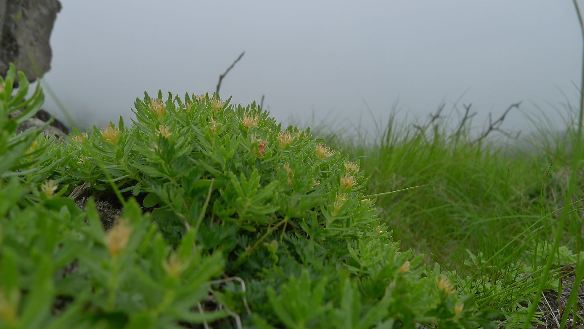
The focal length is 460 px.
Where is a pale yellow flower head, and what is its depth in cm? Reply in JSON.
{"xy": [118, 237], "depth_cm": 29.0}
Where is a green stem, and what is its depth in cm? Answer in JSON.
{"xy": [258, 243], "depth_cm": 43.4}
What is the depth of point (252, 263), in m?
0.430
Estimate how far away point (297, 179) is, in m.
0.478
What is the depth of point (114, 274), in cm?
29.4
